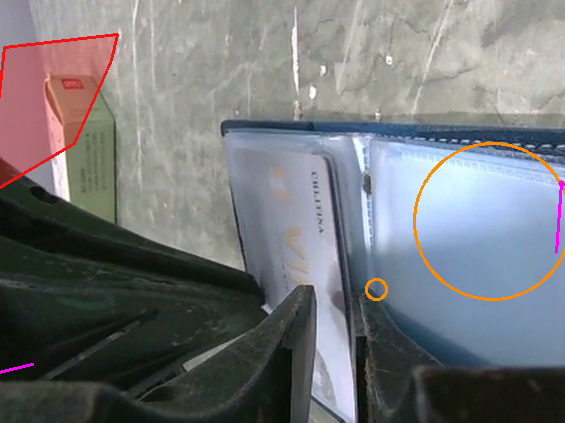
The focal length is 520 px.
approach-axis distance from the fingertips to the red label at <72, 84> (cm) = 22.5
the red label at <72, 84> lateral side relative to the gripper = left
